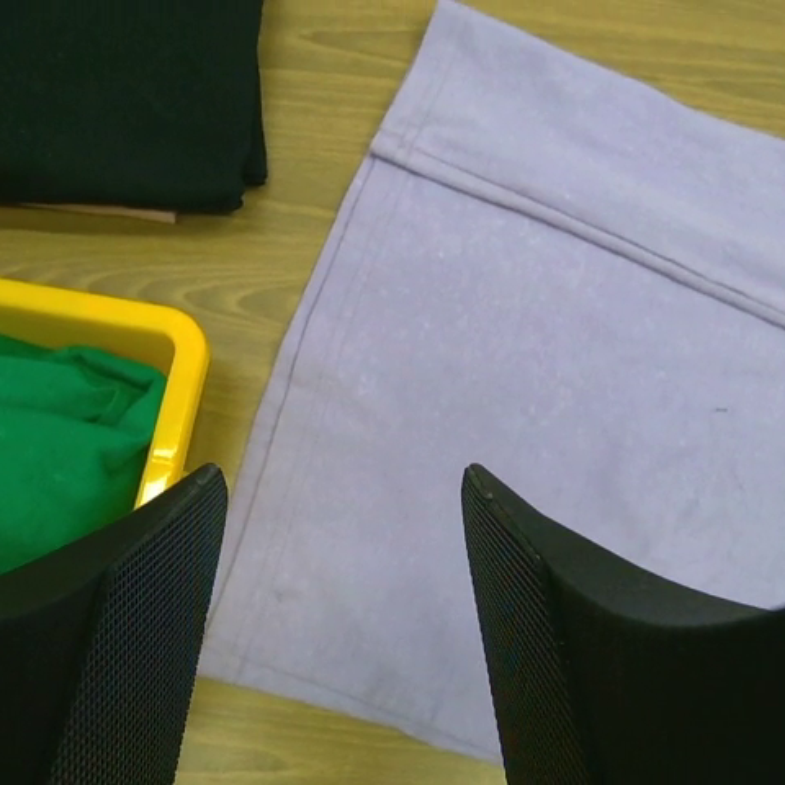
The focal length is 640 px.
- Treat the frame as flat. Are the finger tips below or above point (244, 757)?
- In the frame, the finger tips are above point (244, 757).
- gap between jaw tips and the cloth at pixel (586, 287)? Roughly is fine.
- I estimate 0.23 metres.
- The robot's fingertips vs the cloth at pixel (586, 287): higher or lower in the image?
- The robot's fingertips are lower in the image.
